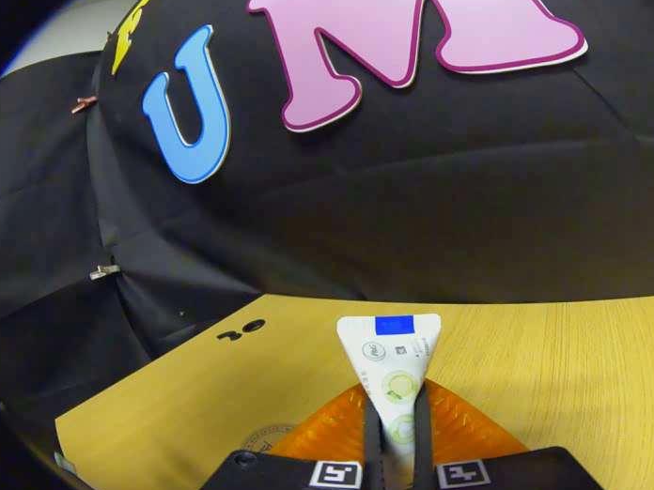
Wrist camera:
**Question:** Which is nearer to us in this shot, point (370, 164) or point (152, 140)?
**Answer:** Point (370, 164).

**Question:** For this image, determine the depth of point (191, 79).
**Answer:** Roughly 436 mm from the viewpoint.

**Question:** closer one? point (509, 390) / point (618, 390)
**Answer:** Point (618, 390) is nearer.

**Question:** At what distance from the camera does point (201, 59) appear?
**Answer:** Roughly 401 mm from the viewpoint.

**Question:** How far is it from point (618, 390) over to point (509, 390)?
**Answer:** About 109 mm, straight-line.

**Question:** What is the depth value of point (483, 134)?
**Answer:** 250 mm or so.

